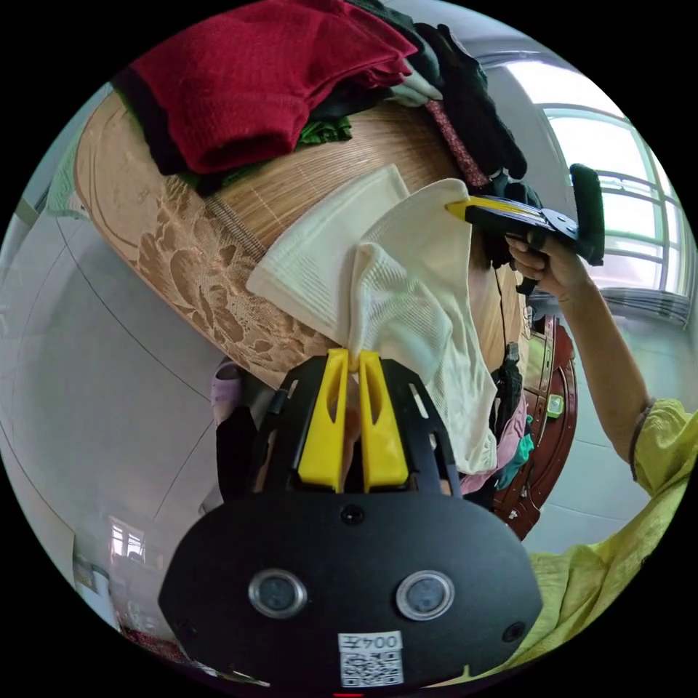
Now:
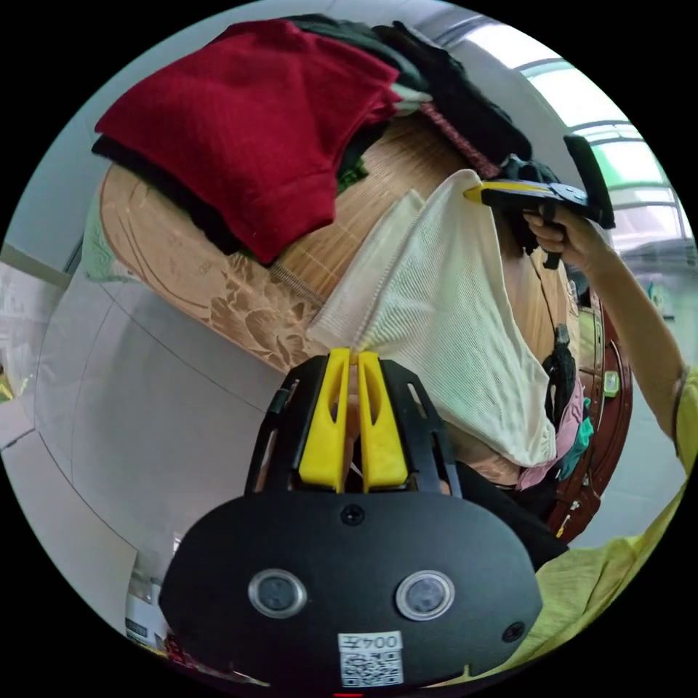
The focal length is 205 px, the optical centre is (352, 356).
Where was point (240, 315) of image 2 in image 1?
[166, 256]
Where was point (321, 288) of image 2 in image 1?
[261, 232]
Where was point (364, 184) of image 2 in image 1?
[343, 145]
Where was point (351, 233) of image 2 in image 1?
[313, 185]
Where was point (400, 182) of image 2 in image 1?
[382, 157]
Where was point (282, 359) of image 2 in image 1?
[205, 319]
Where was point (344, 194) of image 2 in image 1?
[318, 147]
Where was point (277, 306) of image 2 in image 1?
[204, 246]
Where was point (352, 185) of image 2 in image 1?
[330, 142]
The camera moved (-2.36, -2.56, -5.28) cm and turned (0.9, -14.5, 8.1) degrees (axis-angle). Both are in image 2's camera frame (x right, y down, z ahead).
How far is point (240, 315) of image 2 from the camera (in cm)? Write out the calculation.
Match in image 1: (166, 256)
Lens distortion: too large to triangulate
Depth by eye ≈ 26.6 cm
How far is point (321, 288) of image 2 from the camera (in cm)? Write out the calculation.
Match in image 1: (261, 232)
Lens distortion: too large to triangulate
Depth by eye ≈ 25.0 cm
